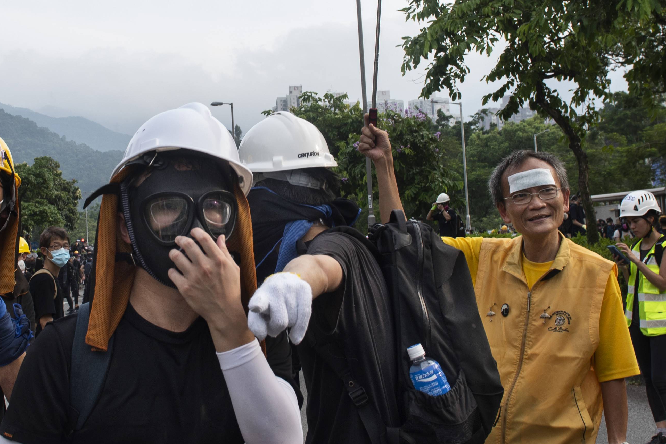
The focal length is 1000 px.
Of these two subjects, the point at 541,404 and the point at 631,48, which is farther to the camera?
the point at 631,48

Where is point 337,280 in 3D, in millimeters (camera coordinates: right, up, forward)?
(8, -136, 2394)

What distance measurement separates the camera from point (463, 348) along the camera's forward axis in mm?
2699

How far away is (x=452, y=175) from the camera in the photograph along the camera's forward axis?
29.6 m

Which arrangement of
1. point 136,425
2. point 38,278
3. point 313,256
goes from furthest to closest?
1. point 38,278
2. point 313,256
3. point 136,425

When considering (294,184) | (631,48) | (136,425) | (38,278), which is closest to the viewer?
(136,425)

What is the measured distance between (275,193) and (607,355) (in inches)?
49.1

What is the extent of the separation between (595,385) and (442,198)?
10.6 m

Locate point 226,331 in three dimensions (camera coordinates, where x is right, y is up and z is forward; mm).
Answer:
(-190, -193, 1769)

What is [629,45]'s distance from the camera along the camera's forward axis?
15.4m

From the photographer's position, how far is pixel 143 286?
202cm

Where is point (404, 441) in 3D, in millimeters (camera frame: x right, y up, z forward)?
(171, -543, 2572)

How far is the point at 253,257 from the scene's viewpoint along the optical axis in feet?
6.97

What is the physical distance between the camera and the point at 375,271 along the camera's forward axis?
269cm

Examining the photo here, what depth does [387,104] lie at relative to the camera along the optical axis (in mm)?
41355

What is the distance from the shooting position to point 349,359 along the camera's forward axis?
2.60 meters

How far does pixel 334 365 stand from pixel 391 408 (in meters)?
0.18

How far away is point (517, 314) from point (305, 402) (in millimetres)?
800

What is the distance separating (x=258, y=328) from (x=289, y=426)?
21 cm

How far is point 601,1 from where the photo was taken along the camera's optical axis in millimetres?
12205

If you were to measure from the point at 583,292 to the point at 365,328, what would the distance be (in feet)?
4.01

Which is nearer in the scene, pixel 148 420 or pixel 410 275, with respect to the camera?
pixel 148 420

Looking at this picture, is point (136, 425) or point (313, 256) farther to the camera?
point (313, 256)
